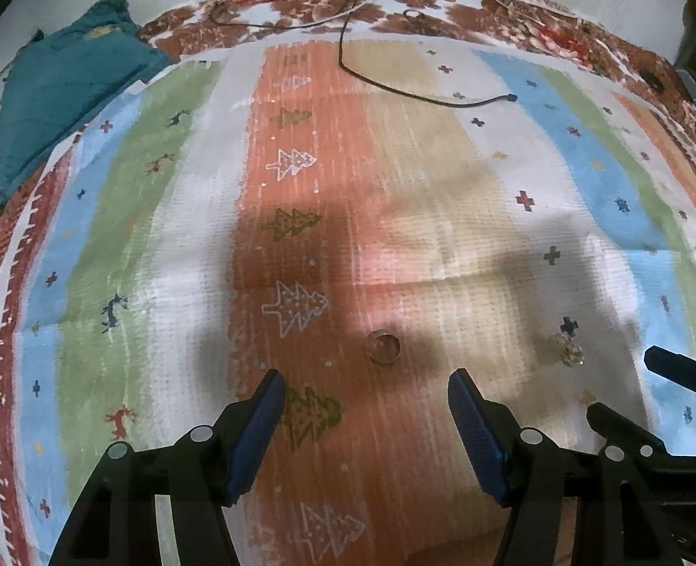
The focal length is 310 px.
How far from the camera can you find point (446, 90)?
29.4cm

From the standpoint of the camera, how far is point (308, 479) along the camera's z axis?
14.1 centimetres

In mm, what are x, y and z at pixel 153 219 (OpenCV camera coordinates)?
(-163, -54, 219)

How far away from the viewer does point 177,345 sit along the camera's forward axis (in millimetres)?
176

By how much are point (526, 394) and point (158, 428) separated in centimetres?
23.6

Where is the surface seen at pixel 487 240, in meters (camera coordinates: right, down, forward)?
(0.101, -0.032, 0.206)

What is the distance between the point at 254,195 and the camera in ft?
0.745

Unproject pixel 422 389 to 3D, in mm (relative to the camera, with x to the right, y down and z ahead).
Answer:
(43, 62, 168)

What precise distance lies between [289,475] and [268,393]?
7.5 cm

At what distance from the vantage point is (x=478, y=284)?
0.639 ft

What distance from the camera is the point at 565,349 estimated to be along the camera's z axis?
0.173 meters

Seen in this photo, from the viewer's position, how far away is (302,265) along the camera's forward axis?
0.199 m

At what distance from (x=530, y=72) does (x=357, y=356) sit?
50.9 centimetres

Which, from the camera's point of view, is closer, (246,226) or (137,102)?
(246,226)

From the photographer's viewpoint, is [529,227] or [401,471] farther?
[529,227]

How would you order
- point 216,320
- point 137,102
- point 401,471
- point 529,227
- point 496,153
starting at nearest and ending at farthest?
point 401,471 < point 216,320 < point 529,227 < point 496,153 < point 137,102

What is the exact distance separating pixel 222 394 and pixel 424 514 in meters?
0.136

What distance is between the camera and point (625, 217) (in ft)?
0.711

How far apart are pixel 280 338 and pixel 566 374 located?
19.3 centimetres

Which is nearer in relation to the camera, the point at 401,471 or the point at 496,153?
the point at 401,471

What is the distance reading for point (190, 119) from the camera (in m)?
0.281

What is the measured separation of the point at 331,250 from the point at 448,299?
0.083 m

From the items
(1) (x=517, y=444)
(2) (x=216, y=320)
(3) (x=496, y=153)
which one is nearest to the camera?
(1) (x=517, y=444)
